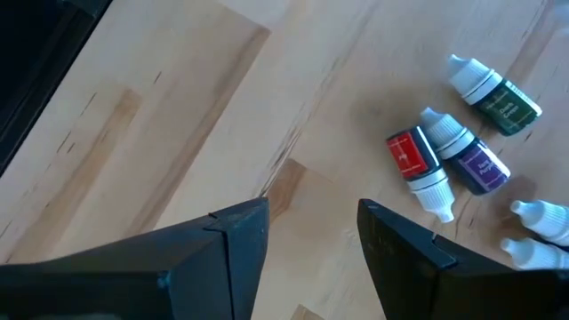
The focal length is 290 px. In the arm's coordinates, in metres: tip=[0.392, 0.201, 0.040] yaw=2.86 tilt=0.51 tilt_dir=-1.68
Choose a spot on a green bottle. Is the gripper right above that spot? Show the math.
Green bottle: at (491, 93)
Going straight down, the gripper lands at: (318, 207)
Offset right in the image ≈ 0.082 m
Offset up in the image ≈ 0.054 m
Image right, in the arm's axes = (cos(yaw), sin(yaw)) = (cos(2.86), sin(2.86)) = (-0.961, 0.278)
Image up, in the arm's axes = (-sin(yaw), cos(yaw)) = (-0.278, -0.961)
Move = offset right × image right + offset up × image up = 0.082 × (-0.961, 0.278) + 0.054 × (-0.278, -0.961) = (-0.094, -0.029) m
Goal = tip + move = (0.392, 0.201) + (-0.094, -0.029) = (0.298, 0.172) m
Distance to move = √((-0.094)² + (-0.029)²) = 0.098 m
Lined up (within 0.02 m)? 0.098 ≥ 0.02, so no
